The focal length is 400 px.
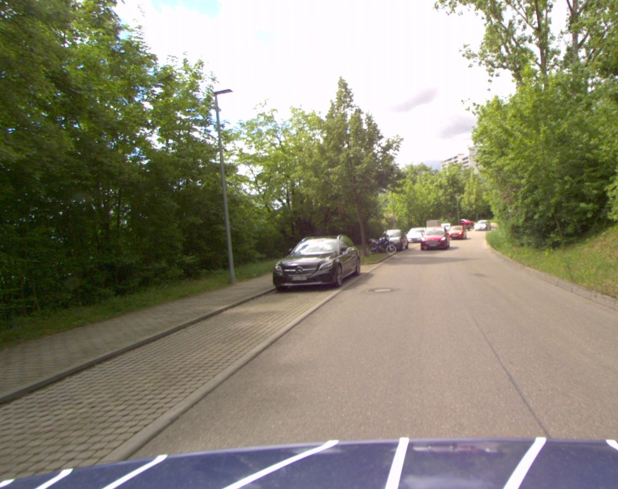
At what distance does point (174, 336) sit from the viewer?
759cm

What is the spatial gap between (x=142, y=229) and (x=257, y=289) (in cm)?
345

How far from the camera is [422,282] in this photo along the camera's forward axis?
1261cm

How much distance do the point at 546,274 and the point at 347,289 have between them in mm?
5884

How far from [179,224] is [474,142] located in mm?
13085

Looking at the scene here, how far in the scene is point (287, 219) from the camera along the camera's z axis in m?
25.9

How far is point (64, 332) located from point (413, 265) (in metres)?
13.1

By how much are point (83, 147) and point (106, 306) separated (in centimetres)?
470

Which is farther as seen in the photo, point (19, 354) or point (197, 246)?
point (197, 246)

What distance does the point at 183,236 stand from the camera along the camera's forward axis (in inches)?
612

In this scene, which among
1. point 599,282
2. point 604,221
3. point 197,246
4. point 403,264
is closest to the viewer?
point 599,282

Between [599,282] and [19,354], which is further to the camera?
[599,282]

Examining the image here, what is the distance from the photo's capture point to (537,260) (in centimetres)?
1326

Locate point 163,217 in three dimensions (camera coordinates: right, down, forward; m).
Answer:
(-3.83, -0.78, 12.66)

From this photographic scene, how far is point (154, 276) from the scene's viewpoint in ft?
45.1

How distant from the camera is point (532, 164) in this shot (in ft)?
41.5

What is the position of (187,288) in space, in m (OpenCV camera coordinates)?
(-3.39, 1.31, 13.42)

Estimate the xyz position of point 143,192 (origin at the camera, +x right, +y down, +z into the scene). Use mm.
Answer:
(-4043, -1342, 11755)

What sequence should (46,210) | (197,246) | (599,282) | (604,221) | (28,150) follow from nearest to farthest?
1. (28,150)
2. (599,282)
3. (46,210)
4. (604,221)
5. (197,246)

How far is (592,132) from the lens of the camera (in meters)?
11.3

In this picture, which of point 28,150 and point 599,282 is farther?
point 599,282

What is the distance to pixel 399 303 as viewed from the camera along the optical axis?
9.25m

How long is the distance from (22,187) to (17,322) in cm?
336
